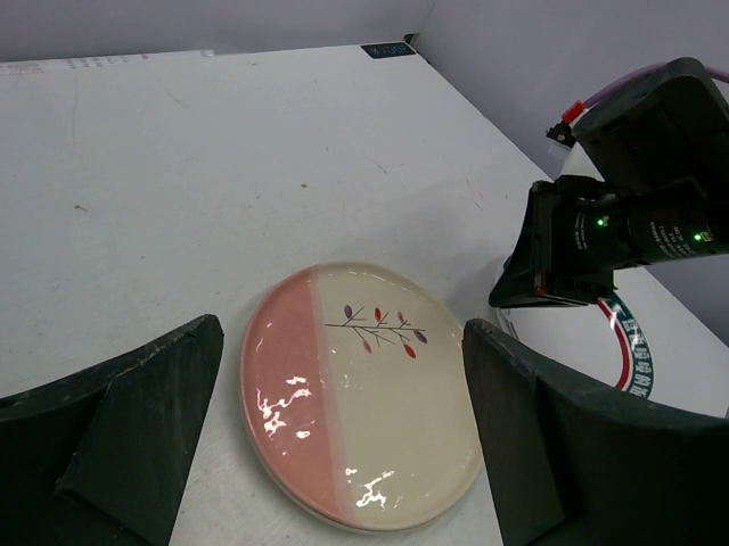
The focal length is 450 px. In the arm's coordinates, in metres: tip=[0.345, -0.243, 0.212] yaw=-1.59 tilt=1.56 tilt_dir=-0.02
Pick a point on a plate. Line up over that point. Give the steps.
Plate: pixel (360, 420)
Going straight down, the gripper lands at: (236, 477)
Error right in the image ≈ 0.079 m
Error up in the image ≈ 0.043 m
Image right, in the arm's axes = (cos(yaw), sin(yaw)) = (cos(-1.59), sin(-1.59)) = (-0.019, -1.000)
Image up, in the arm's axes = (-sin(yaw), cos(yaw)) = (1.000, -0.019)
Move = error right × image right + error up × image up = 0.079 × (-0.019, -1.000) + 0.043 × (1.000, -0.019) = (0.041, -0.080) m
New position = tip + move = (0.345, -0.243) + (0.041, -0.080) = (0.386, -0.323) m
Distance to move = √(0.041² + (-0.080)²) = 0.090 m
Lined up before moving (within 0.02 m)? 0.090 ≥ 0.02, so no
